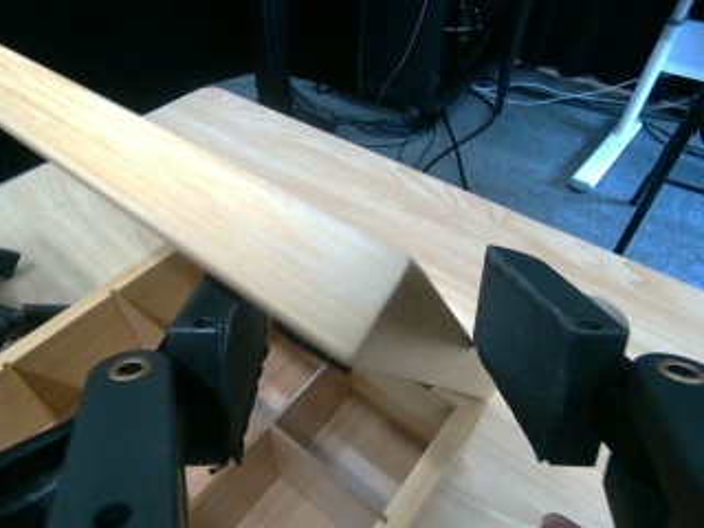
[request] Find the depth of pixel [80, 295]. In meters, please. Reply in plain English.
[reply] Along the camera's viewing axis, pixel [80, 295] is 0.39m out.
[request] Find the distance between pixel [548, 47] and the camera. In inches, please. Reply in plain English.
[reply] Seen from the camera, pixel [548, 47] lies at a depth of 73in.
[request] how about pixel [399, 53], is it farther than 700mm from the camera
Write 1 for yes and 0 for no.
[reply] 1
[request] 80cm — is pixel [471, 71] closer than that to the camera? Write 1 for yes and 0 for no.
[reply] 0
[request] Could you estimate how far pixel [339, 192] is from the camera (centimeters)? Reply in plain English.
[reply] The z-distance from the camera to pixel [339, 192] is 48cm.
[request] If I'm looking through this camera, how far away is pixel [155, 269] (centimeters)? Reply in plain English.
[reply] The estimated depth of pixel [155, 269] from the camera is 31cm.
